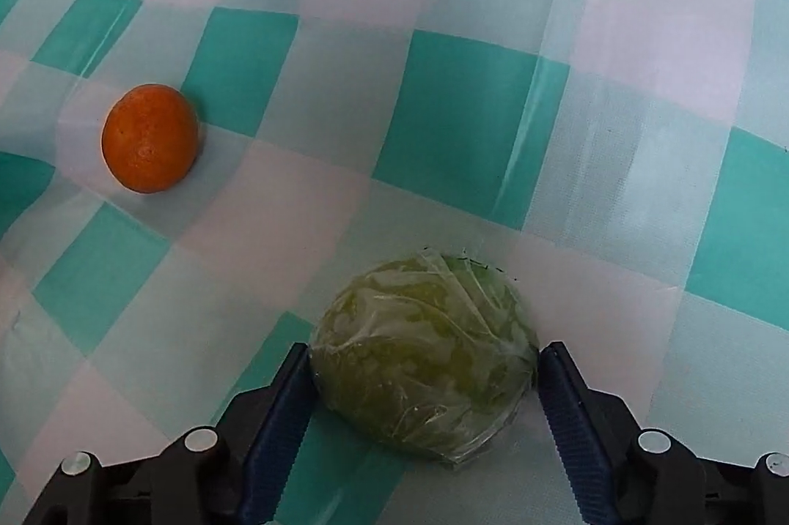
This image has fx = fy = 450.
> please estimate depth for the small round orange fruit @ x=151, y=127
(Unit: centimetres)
Approx. 14.4 cm.
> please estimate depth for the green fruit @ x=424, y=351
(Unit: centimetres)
Approx. 9.6 cm.
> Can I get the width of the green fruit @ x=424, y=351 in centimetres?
Approx. 5.1 cm.
